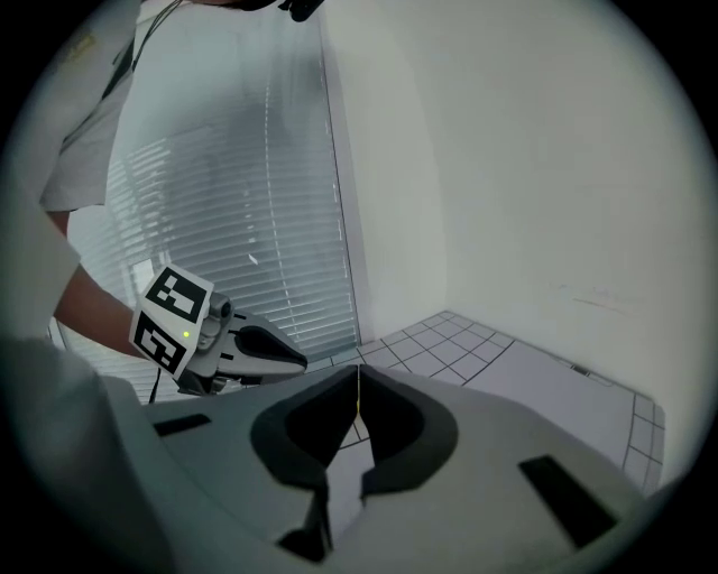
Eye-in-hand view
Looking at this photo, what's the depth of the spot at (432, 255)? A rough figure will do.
Approximately 18 inches.

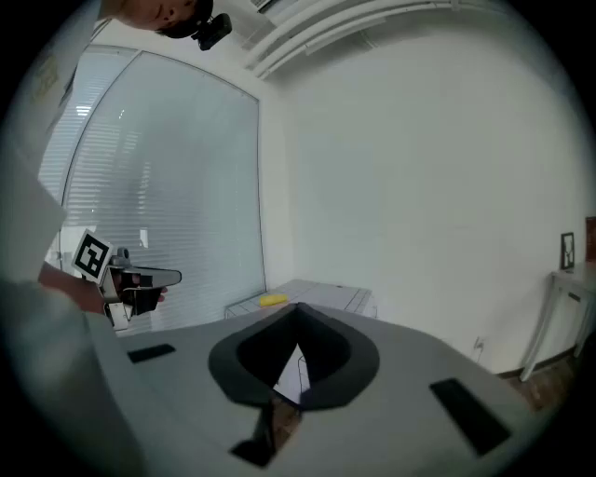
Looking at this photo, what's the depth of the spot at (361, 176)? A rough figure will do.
Approximately 29 inches.

